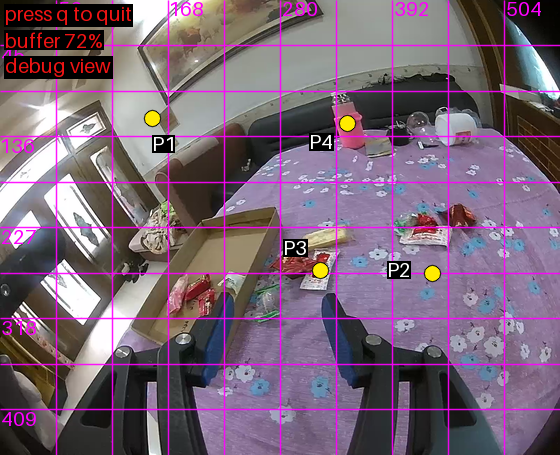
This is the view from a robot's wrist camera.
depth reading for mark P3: 287 millimeters
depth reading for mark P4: 536 millimeters
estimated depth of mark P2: 214 millimeters
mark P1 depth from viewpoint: 2102 millimeters
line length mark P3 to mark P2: 152 millimeters
